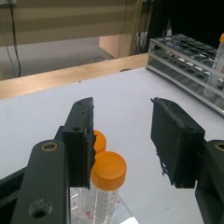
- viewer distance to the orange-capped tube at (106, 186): 4 inches
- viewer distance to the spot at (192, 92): 16 inches
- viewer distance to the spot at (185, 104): 16 inches
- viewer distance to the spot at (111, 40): 84 inches
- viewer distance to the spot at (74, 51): 86 inches
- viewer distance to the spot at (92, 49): 91 inches
